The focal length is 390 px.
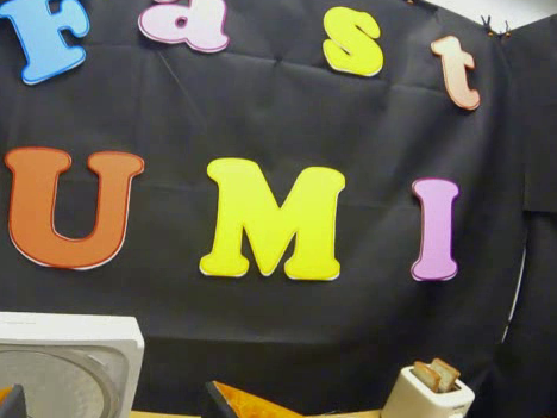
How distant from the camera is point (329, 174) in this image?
2.958 ft

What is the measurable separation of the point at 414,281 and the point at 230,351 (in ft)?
1.623

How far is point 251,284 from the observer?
2.751ft

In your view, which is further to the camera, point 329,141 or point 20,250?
point 329,141

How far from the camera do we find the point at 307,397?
2.834 feet

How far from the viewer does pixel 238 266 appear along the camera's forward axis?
831 mm

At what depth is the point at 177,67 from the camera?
0.799 metres

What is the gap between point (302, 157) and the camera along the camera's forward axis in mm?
884

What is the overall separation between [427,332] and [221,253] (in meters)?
0.613

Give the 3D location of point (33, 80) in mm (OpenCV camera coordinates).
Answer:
(-532, -356, 697)

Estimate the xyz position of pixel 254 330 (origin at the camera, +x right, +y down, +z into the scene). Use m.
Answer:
(-0.042, 0.310, 0.829)

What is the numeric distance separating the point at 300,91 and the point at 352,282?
52.0cm

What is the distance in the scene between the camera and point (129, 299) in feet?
2.448

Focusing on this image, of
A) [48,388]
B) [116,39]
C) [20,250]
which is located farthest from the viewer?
[116,39]

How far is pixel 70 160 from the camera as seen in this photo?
721 mm

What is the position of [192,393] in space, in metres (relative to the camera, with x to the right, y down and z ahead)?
(-0.167, 0.486, 0.775)

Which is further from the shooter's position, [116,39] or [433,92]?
[433,92]

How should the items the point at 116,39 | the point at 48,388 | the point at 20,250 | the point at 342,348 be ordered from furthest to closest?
the point at 342,348
the point at 116,39
the point at 20,250
the point at 48,388

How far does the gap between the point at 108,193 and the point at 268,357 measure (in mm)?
562

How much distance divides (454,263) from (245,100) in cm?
69.4

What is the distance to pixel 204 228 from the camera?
31.86 inches

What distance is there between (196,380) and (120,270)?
34.3 centimetres

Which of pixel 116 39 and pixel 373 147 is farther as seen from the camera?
pixel 373 147
